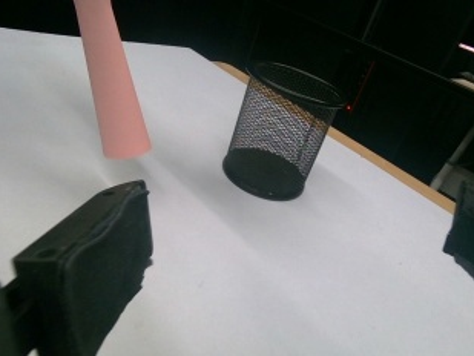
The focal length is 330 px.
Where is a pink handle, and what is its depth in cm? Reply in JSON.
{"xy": [123, 129], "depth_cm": 21.3}
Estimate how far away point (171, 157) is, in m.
0.30
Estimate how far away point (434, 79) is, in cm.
102.8
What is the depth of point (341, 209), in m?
0.33
